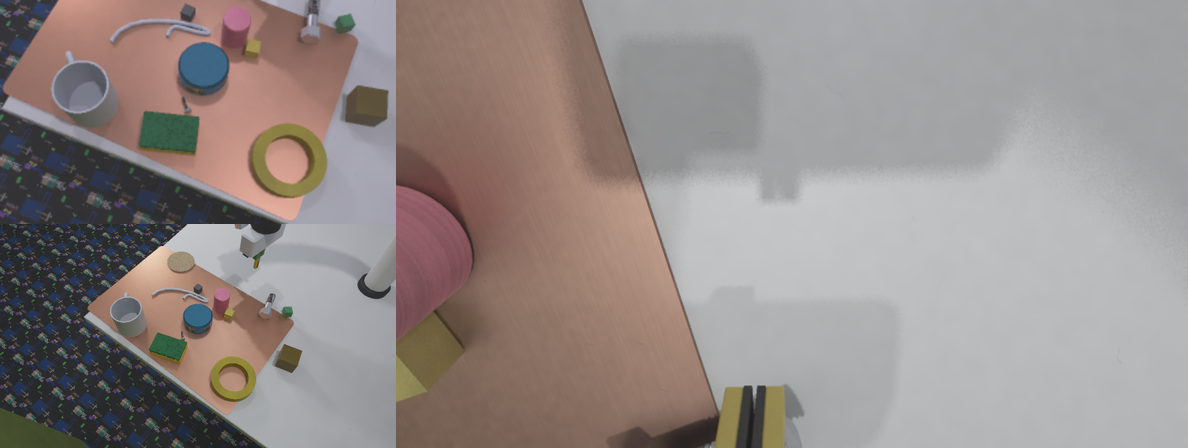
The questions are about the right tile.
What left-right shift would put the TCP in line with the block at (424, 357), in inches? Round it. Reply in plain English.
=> The horizontal offset in the image from the tool tip to the block at (424, 357) is 5 inches to the left.
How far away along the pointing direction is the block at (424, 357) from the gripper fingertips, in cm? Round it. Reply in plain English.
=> The forward distance from the fingertips along the gripper's axis to the block at (424, 357) is 6 centimeters.
